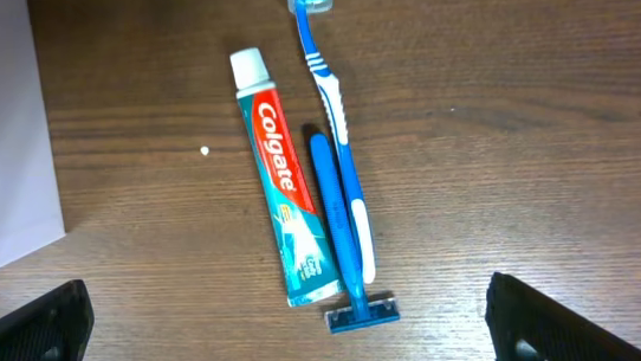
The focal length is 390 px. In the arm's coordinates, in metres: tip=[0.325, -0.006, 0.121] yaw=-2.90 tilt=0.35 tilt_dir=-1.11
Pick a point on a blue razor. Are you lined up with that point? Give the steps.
Blue razor: pixel (340, 245)
Going straight down, the gripper lands at: (292, 207)
Gap right in the image: about 0.027 m
Gap up in the image: about -0.021 m
Image right, in the arm's axes = (cos(yaw), sin(yaw)) = (cos(-2.90), sin(-2.90)) = (-0.971, -0.239)
Image up, in the arm's axes = (-sin(yaw), cos(yaw)) = (0.239, -0.971)
Move = gap right * image right + gap up * image up = 0.027 * (-0.971, -0.239) + (-0.021) * (0.239, -0.971) = (-0.031, 0.014) m
New position = tip + move = (0.325, -0.006) + (-0.031, 0.014) = (0.294, 0.008) m
Length of the move = sqrt((-0.031)^2 + 0.014^2) = 0.034 m
Lined up (within 0.02 m)? 0.034 >= 0.02, so no
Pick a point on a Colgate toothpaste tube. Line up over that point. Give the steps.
Colgate toothpaste tube: pixel (280, 192)
Going straight down, the gripper lands at: (292, 207)
Gap right in the image: about -0.006 m
Gap up in the image: about 0.009 m
Image right, in the arm's axes = (cos(yaw), sin(yaw)) = (cos(-2.90), sin(-2.90)) = (-0.971, -0.239)
Image up, in the arm's axes = (-sin(yaw), cos(yaw)) = (0.239, -0.971)
Move = gap right * image right + gap up * image up = -0.006 * (-0.971, -0.239) + 0.009 * (0.239, -0.971) = (0.008, -0.007) m
New position = tip + move = (0.325, -0.006) + (0.008, -0.007) = (0.333, -0.013) m
Length of the move = sqrt(0.008^2 + (-0.007)^2) = 0.011 m
Lined up before the move (within 0.02 m)? 0.011 < 0.02, so yes
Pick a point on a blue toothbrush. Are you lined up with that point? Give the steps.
Blue toothbrush: pixel (331, 103)
Going straight down, the gripper lands at: (292, 207)
Gap right in the image: about 0.021 m
Gap up in the image: about 0.057 m
Image right, in the arm's axes = (cos(yaw), sin(yaw)) = (cos(-2.90), sin(-2.90)) = (-0.971, -0.239)
Image up, in the arm's axes = (-sin(yaw), cos(yaw)) = (0.239, -0.971)
Move = gap right * image right + gap up * image up = 0.021 * (-0.971, -0.239) + 0.057 * (0.239, -0.971) = (-0.007, -0.060) m
New position = tip + move = (0.325, -0.006) + (-0.007, -0.060) = (0.318, -0.066) m
Length of the move = sqrt((-0.007)^2 + (-0.060)^2) = 0.060 m
Lined up (within 0.02 m)? 0.060 >= 0.02, so no
